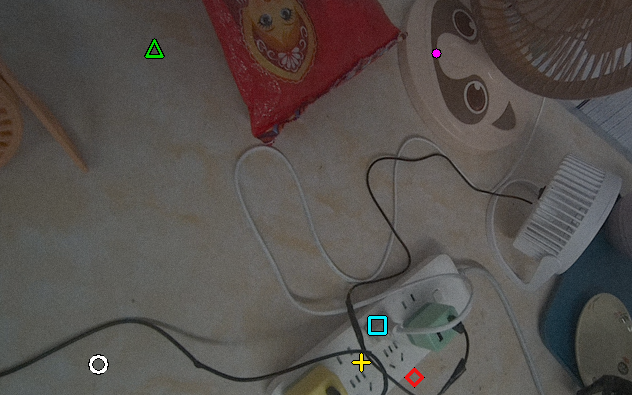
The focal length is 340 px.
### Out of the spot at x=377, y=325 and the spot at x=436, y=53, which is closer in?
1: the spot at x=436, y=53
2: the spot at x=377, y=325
2: the spot at x=377, y=325

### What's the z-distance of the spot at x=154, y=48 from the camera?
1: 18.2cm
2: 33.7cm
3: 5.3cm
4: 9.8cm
2: 33.7cm

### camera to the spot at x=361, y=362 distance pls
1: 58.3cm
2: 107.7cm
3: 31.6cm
3: 31.6cm

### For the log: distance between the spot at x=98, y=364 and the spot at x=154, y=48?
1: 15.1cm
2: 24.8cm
2: 24.8cm

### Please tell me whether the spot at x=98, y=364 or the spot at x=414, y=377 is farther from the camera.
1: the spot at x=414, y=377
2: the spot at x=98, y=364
1: the spot at x=414, y=377

